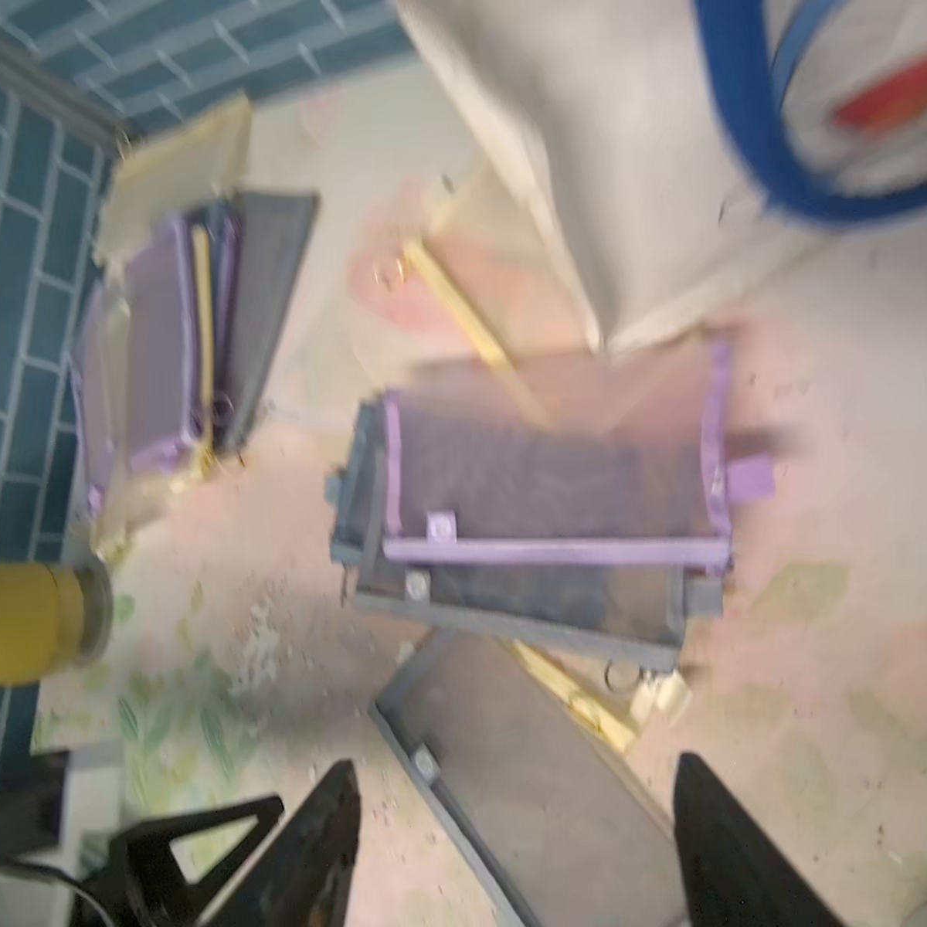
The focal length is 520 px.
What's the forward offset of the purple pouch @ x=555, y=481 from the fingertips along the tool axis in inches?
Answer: Approx. 9.9 inches.
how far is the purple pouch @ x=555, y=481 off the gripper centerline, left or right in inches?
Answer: Right by 1.4 inches.
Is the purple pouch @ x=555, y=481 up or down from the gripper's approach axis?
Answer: Down.
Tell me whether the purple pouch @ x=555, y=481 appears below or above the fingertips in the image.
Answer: Above.
